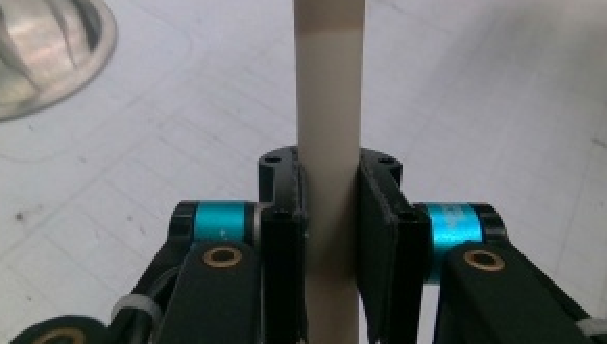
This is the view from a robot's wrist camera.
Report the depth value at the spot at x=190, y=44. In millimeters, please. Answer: Depth: 306 mm.
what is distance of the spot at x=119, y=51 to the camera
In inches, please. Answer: Around 11.6 in.
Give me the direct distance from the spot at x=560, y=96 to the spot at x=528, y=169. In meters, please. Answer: That's roughly 0.085 m.
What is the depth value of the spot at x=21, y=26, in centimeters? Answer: It's about 28.2 cm away.
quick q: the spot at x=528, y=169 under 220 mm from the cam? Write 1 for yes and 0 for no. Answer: 0
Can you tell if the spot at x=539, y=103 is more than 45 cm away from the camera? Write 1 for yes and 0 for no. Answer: 0
